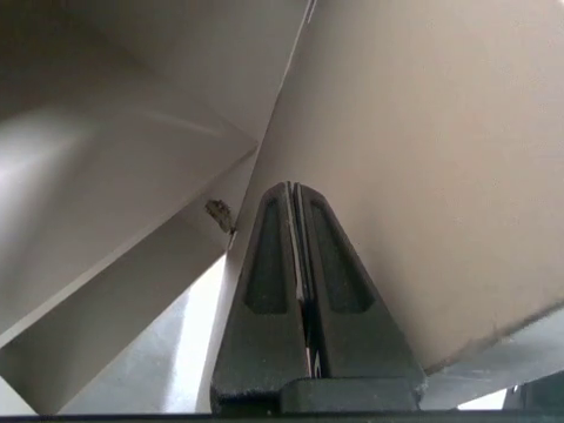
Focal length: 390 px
What depth would a depth sensor at the camera report for point x=273, y=362?
=> Approx. 66 mm.
distance camera point x=343, y=306
=> Approx. 79 mm.
Along the viewing direction, how far away is point x=341, y=304?
=> Approx. 79 mm.
